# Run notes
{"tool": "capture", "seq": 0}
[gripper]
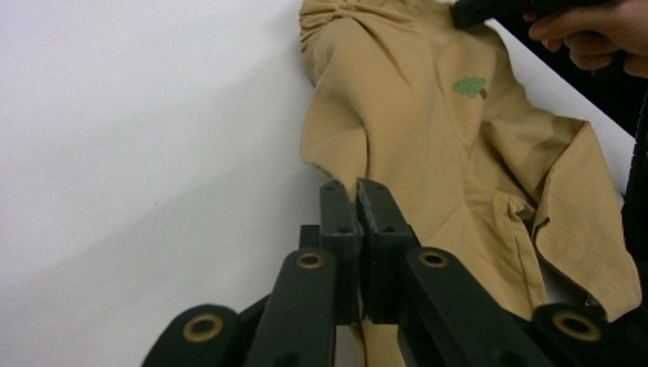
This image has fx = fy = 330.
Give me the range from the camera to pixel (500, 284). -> 8.5 inches from the camera.
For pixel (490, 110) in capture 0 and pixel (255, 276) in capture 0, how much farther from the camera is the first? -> About 4.7 inches further away.
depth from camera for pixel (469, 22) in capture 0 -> It's 11.5 inches away.
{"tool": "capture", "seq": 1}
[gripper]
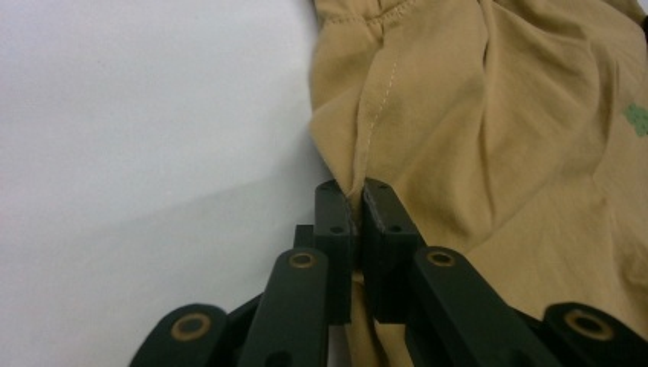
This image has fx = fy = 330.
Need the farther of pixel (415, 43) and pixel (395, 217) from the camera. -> It's pixel (415, 43).
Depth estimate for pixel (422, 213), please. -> Maybe 4.8 inches.
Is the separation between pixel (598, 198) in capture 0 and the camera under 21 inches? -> yep
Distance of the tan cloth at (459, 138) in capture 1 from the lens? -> 5.5 inches from the camera.
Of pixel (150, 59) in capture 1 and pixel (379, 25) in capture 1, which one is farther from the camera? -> That's pixel (379, 25) in capture 1.
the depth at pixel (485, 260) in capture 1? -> It's roughly 5.1 inches from the lens.
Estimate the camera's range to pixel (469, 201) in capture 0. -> Looks like 9.5 inches.
